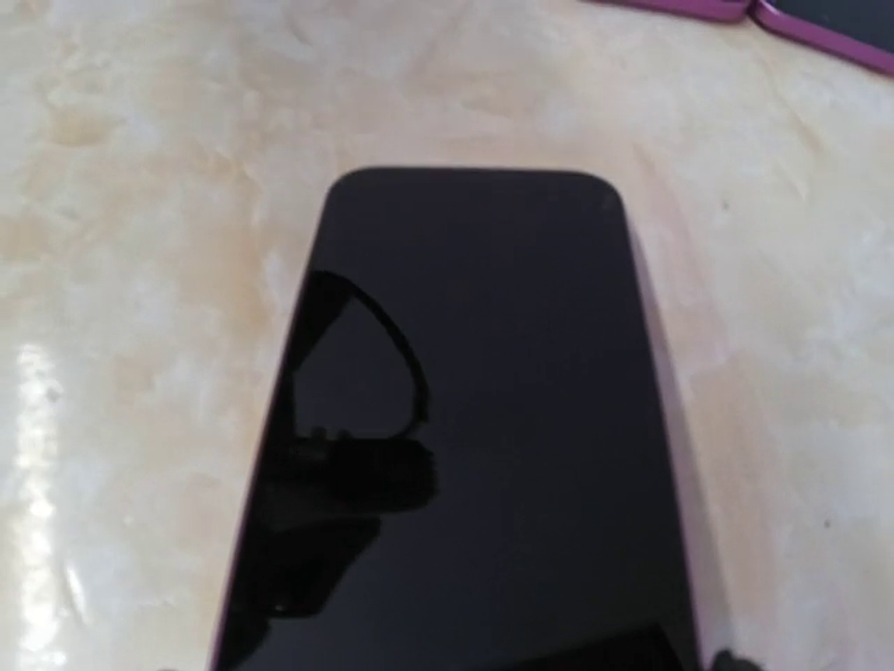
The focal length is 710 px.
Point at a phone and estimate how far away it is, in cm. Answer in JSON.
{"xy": [464, 502], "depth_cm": 11.2}
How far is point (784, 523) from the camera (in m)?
0.153
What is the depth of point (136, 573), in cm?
13.4
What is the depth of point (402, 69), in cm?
19.9
